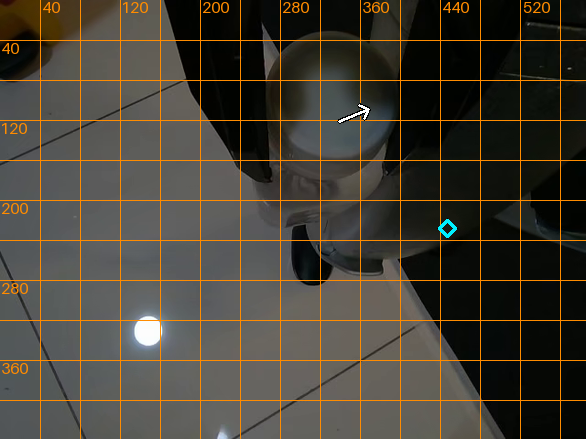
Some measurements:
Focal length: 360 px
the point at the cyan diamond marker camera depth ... 0.188 m.
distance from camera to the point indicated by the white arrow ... 0.092 m.
